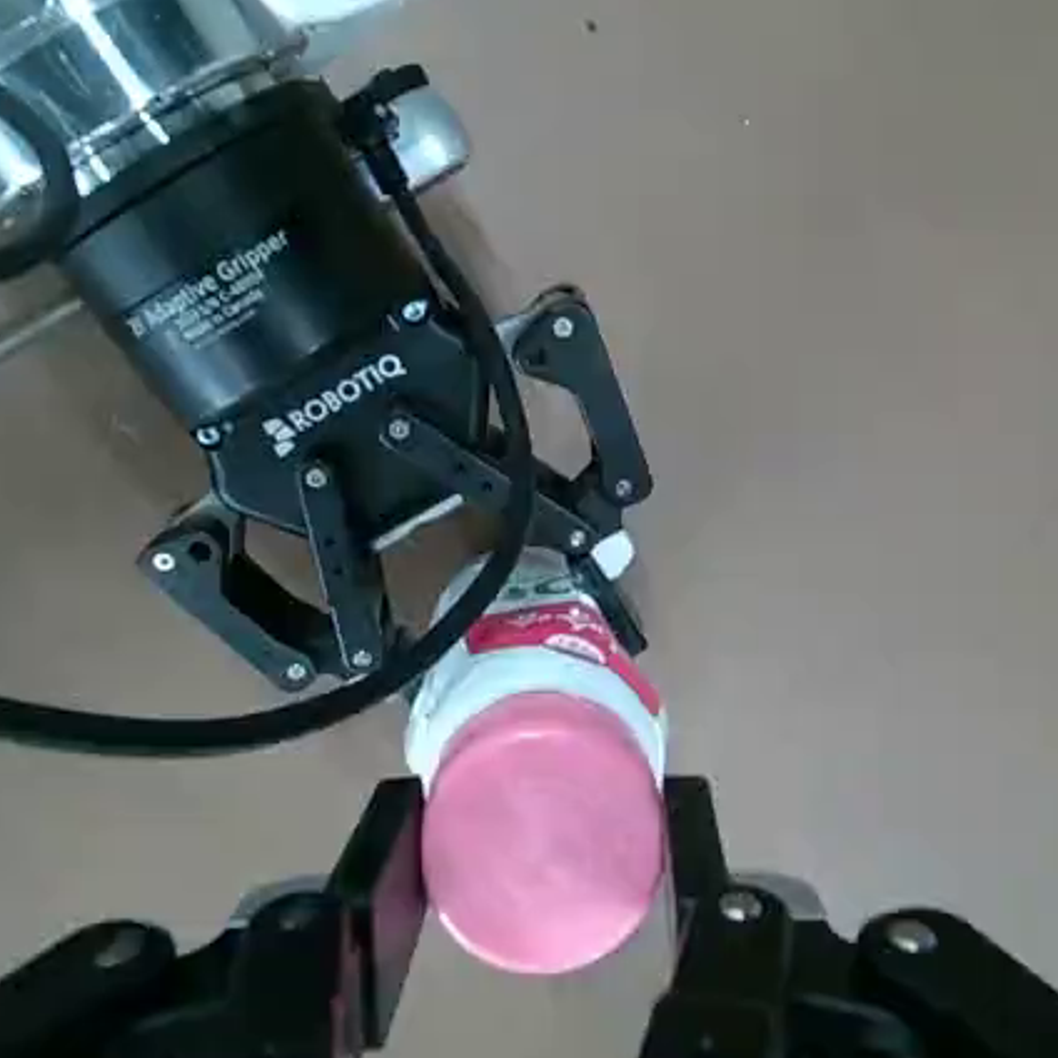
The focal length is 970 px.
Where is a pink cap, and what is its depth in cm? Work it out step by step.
Position in the image: (545, 817)
Opposite edges: (542, 694), (542, 971)
Size in the image = 971 - 694 = 277 px
Real size ≈ 4.4 cm
Depth = focal length × real size / size in the image = 970 × 4.4 / 277 = 15.4 cm
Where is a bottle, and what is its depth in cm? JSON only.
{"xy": [535, 737], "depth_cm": 16.2}
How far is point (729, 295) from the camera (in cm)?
36.9
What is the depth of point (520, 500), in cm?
22.9
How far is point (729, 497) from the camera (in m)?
0.365
